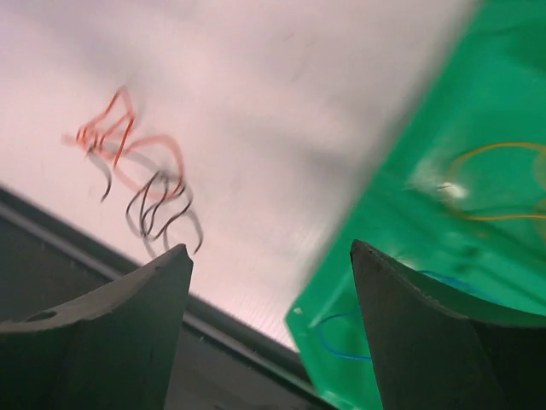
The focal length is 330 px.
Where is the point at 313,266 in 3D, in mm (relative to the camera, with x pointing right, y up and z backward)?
(32, -47, -274)

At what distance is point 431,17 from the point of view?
214mm

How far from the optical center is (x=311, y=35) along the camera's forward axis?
234 millimetres

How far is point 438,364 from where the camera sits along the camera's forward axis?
7.3cm

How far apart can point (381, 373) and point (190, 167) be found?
21.8cm

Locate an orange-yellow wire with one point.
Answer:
(494, 183)

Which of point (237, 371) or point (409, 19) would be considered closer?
point (409, 19)

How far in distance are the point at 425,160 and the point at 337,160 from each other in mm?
70

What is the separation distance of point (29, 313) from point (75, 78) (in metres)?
0.259

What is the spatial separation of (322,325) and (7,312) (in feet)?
1.189

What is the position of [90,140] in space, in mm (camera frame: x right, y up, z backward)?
(-166, 62, -298)

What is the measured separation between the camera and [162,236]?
11.92 inches

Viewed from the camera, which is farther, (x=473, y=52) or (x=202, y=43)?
(x=202, y=43)

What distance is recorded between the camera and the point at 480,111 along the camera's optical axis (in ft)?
0.705

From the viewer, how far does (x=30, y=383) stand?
5.6cm

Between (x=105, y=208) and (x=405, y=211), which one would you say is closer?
(x=405, y=211)

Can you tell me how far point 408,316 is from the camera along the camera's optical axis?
0.292ft

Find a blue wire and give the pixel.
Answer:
[341, 338]

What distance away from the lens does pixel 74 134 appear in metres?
0.300
